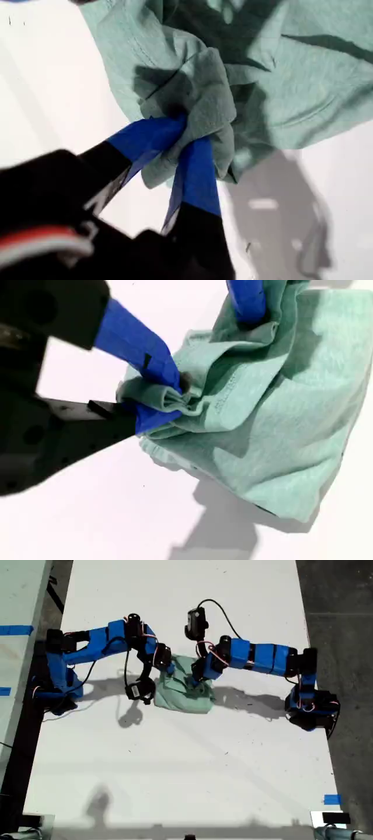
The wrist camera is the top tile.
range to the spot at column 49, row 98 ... 0.287 metres
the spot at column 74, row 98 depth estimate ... 0.273 metres
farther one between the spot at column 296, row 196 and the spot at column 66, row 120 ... The spot at column 66, row 120
